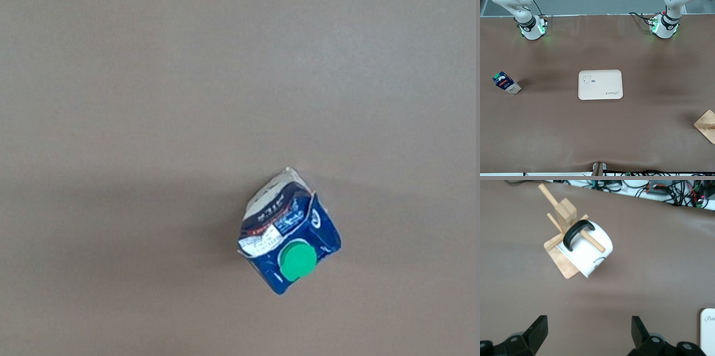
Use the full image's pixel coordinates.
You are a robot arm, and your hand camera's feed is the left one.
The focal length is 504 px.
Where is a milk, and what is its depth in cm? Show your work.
Location: (287, 246)
Opposite edges: (250, 262), (318, 202)
Span in the image = √((318 - 250)² + (262 - 202)²) = 91 px
Real span ≈ 8.3 cm
Distance from the camera = focal length × real span / span in the image = 504 × 8.3 / 91 = 46.0 cm
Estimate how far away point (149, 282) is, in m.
0.662
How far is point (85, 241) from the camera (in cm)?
65.5
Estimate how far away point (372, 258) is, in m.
0.642
